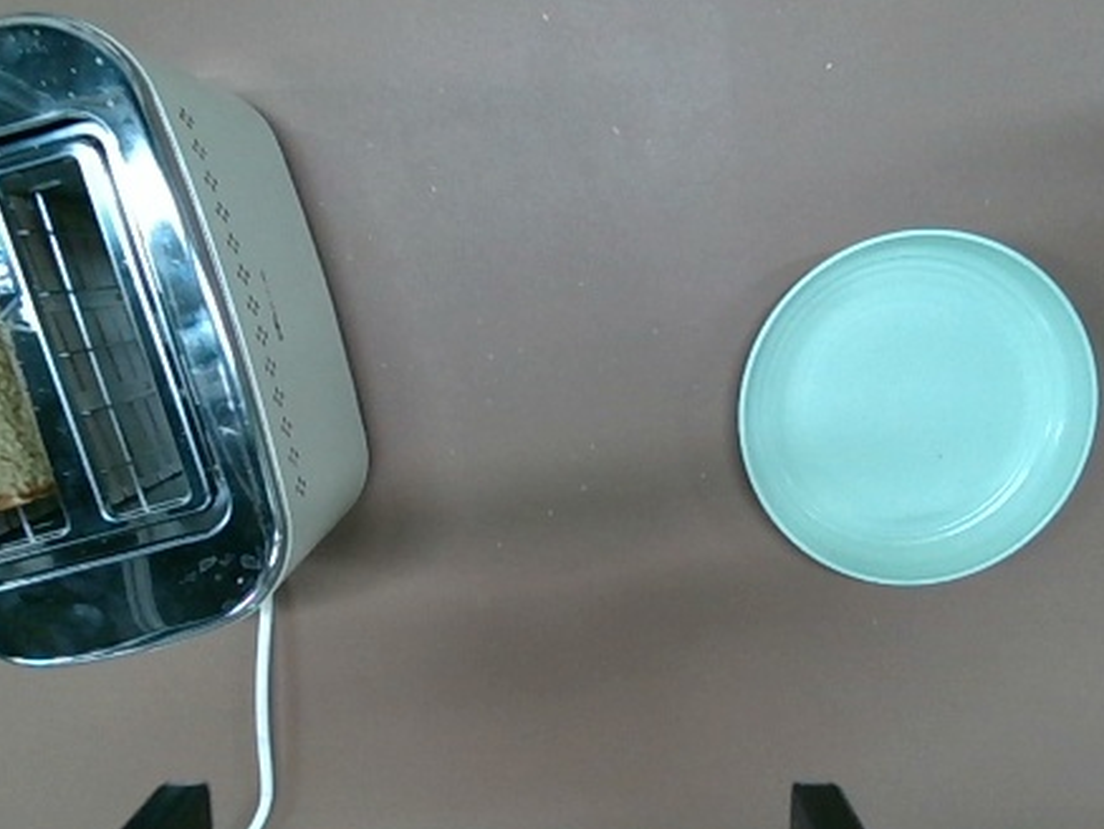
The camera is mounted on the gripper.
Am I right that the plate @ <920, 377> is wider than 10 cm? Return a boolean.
True

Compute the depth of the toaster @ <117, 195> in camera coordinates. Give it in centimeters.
37 cm

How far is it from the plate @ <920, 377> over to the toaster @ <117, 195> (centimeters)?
42 cm

